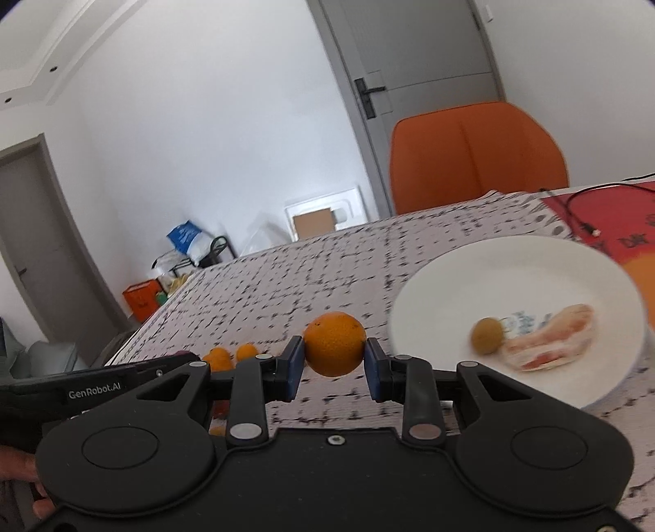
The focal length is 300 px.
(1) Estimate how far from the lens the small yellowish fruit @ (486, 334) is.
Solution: 19.5 cm.
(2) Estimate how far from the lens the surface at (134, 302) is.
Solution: 222.6 cm.
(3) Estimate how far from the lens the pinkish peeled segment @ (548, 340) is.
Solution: 16.7 cm.
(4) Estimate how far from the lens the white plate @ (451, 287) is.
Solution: 26.5 cm.
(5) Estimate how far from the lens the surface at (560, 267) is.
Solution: 22.2 cm.
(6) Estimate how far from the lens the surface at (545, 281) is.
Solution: 23.0 cm.
